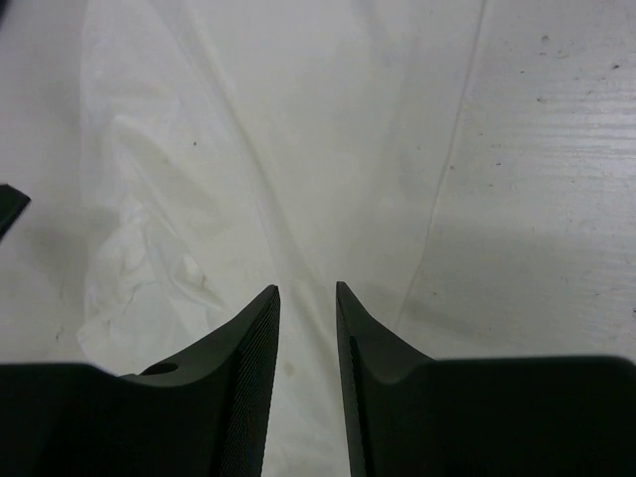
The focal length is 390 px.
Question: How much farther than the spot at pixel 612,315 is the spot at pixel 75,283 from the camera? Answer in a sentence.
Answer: The spot at pixel 75,283 sits 218 millimeters further back.

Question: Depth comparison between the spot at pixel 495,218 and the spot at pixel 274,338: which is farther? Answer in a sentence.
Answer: It's the spot at pixel 495,218.

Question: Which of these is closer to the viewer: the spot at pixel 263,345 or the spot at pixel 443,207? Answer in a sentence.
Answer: It's the spot at pixel 263,345.

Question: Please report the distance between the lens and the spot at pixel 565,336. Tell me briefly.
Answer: 153 millimeters, roughly.

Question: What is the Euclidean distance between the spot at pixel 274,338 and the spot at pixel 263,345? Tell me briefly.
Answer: Close to 27 millimeters.

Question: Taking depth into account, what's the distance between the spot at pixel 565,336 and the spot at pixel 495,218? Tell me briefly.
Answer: Roughly 54 millimeters in a straight line.

